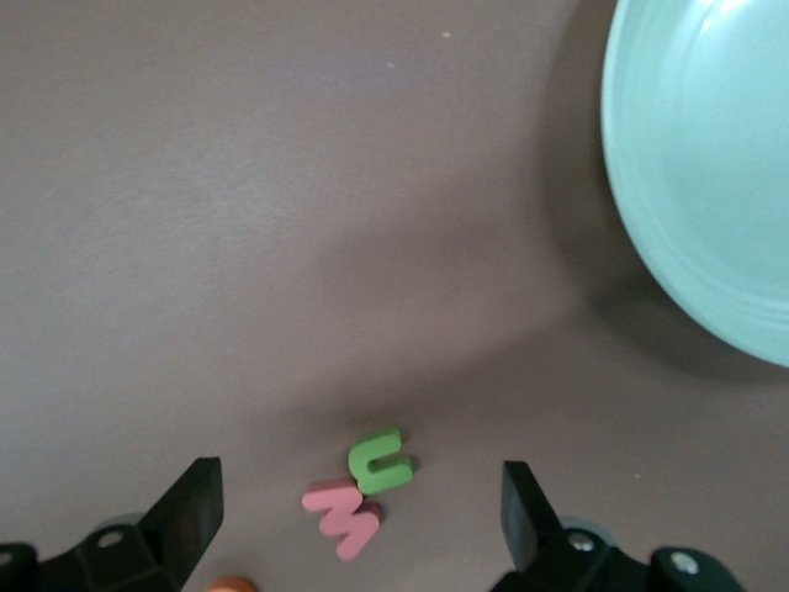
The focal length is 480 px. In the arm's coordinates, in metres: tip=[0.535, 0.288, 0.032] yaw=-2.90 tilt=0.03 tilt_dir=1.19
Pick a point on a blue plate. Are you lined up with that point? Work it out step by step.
Blue plate: at (697, 68)
Going straight down, the gripper lands at: (372, 424)
Error right in the image ≈ 0.123 m
Error up in the image ≈ 0.140 m
Image right, in the arm's axes = (cos(yaw), sin(yaw)) = (cos(-2.90), sin(-2.90)) = (-0.971, -0.239)
Image up, in the arm's axes = (-sin(yaw), cos(yaw)) = (0.239, -0.971)
Move = error right × image right + error up × image up = 0.123 × (-0.971, -0.239) + 0.140 × (0.239, -0.971) = (-0.086, -0.165) m
New position = tip + move = (0.535, 0.288) + (-0.086, -0.165) = (0.449, 0.123) m
Distance to move = √((-0.086)² + (-0.165)²) = 0.186 m
Lined up (within 0.02 m)? 0.186 ≥ 0.02, so no
